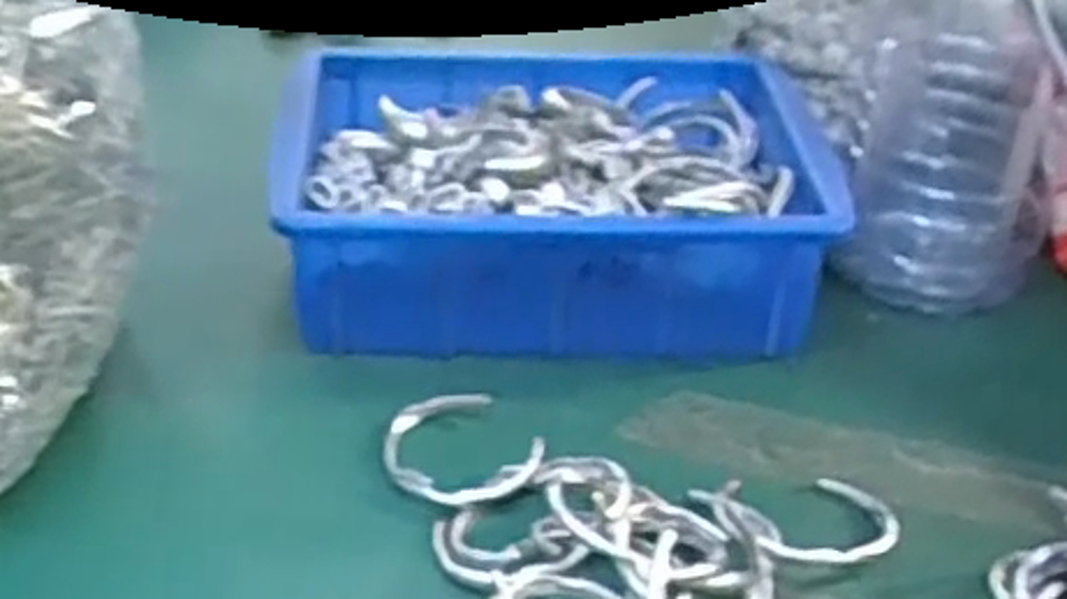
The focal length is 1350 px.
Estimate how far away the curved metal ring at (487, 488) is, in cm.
52.0
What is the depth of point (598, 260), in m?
0.592
